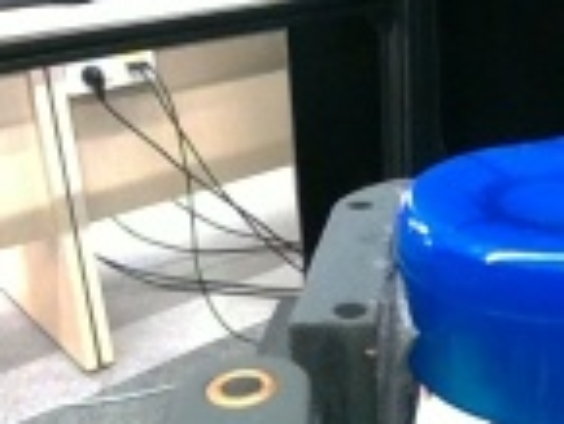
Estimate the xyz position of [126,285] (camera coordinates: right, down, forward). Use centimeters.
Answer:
(-35.6, 17.5, 215.6)

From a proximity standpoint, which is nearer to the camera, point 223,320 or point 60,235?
point 60,235

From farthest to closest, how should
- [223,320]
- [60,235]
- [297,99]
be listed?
[223,320] > [60,235] > [297,99]

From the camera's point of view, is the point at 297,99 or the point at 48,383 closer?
the point at 297,99

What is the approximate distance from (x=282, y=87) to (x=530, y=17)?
71.3 centimetres

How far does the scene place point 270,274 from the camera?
6.773ft

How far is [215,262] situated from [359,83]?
0.822 m

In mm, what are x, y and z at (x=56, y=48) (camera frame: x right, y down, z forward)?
(-273, -206, 1139)

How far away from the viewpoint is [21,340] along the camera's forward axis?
2.036 meters

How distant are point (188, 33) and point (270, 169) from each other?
707 mm

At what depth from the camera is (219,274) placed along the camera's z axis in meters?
2.105

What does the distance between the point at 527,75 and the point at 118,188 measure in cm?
84.6

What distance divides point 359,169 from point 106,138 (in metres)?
0.493

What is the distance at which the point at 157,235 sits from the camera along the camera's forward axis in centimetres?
231.9

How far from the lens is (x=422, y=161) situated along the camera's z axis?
58.25 inches

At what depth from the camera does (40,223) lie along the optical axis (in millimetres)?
1716

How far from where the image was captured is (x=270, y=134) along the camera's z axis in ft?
6.172

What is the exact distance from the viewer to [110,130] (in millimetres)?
1703

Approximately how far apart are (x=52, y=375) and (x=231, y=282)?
0.428m

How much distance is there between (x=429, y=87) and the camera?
56.56 inches

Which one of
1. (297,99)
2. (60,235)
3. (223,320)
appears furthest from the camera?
(223,320)

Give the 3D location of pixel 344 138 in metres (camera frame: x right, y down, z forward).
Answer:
(0.114, -0.131, 1.513)
